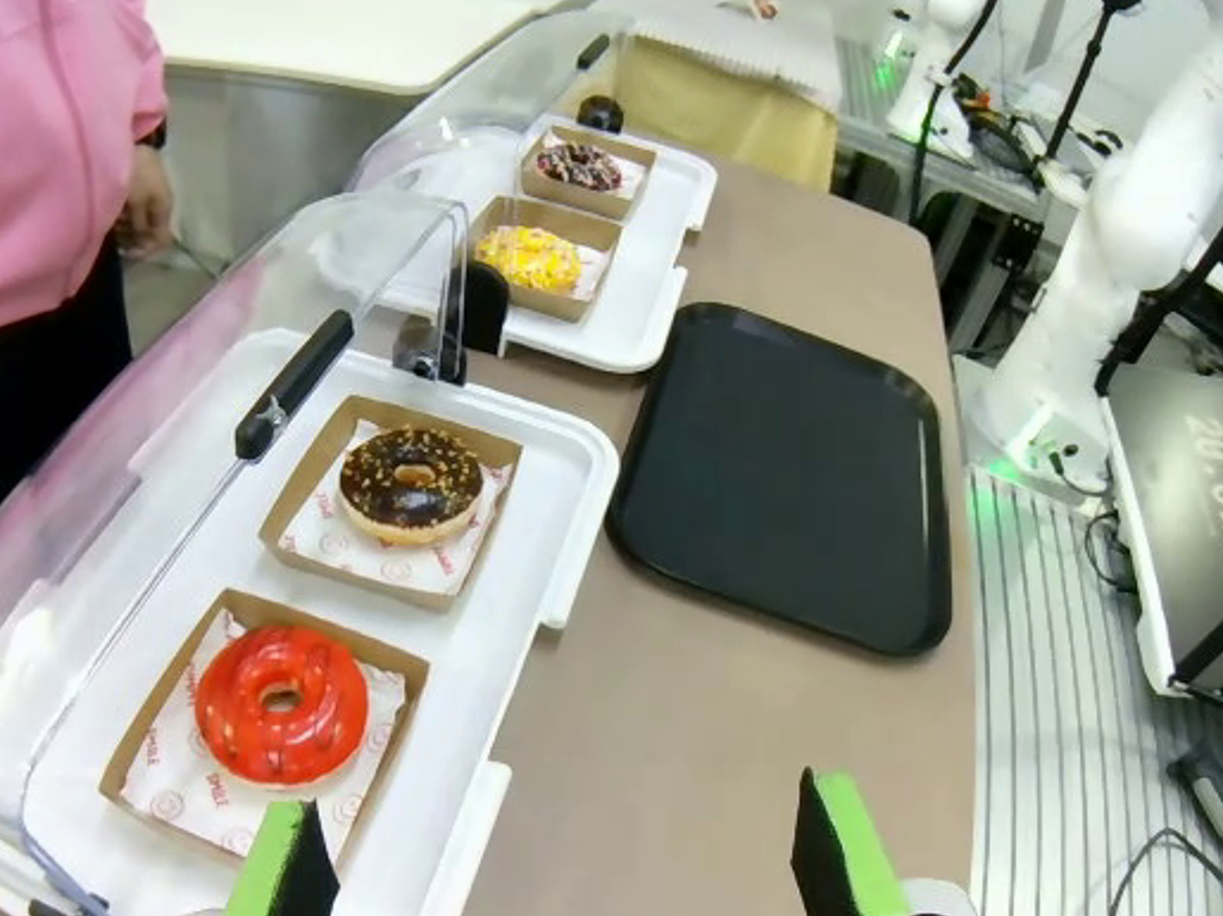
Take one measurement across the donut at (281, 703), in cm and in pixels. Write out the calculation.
Physical size ≈ 9.1 cm
Edges: (196, 707), (367, 707)
Size in the image = 367 − 196 = 171 px
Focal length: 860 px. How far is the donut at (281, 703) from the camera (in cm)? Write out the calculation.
Depth = focal length × physical size ÷ size in the image = 860 × 9.1 ÷ 171 = 45.8 cm
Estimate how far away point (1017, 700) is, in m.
0.69
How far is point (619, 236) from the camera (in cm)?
81.1
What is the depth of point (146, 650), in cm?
48.1
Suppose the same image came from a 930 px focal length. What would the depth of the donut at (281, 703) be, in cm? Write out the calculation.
Depth = focal length × physical size ÷ size in the image = 930 × 9.1 ÷ 171 = 49.5 cm
